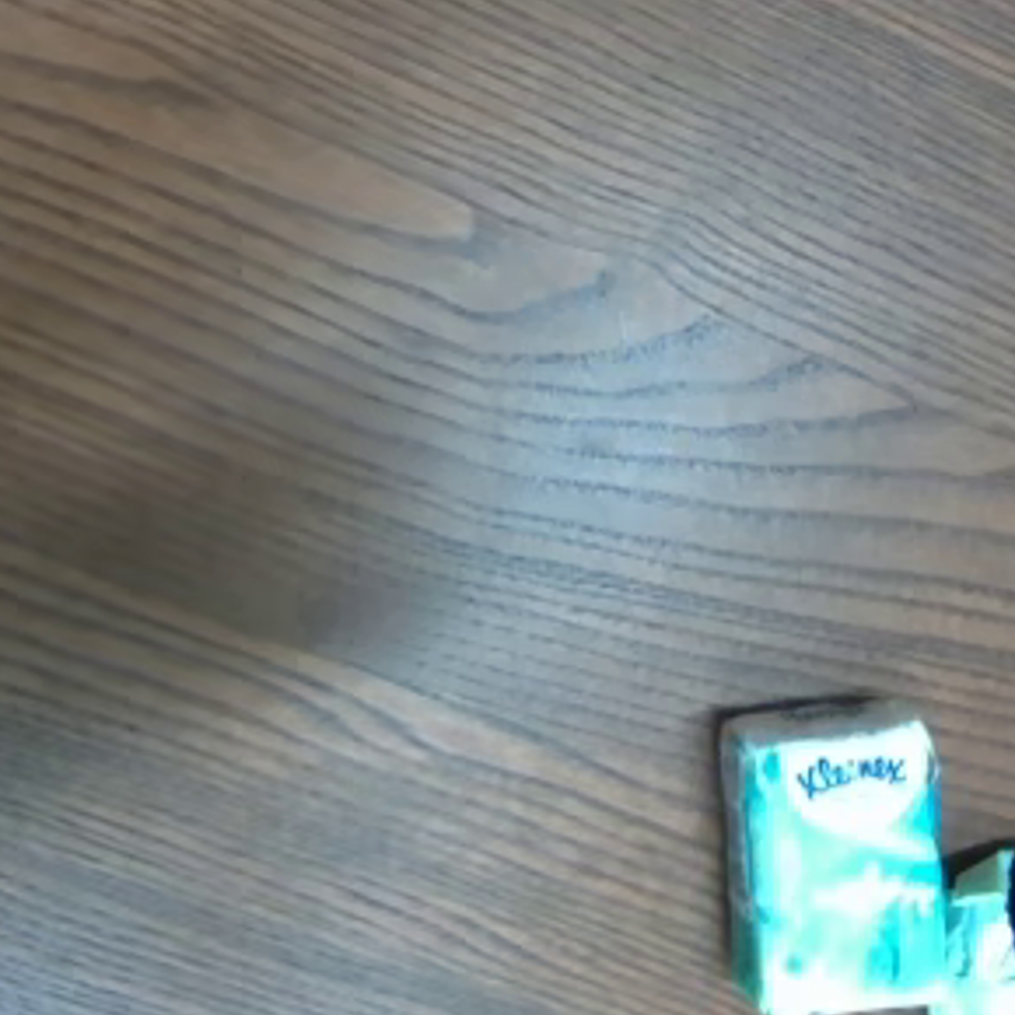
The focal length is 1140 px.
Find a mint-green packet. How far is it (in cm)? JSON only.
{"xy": [827, 764], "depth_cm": 28.5}
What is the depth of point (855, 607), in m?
0.31
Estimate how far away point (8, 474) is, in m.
0.28
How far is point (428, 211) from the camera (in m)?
0.29
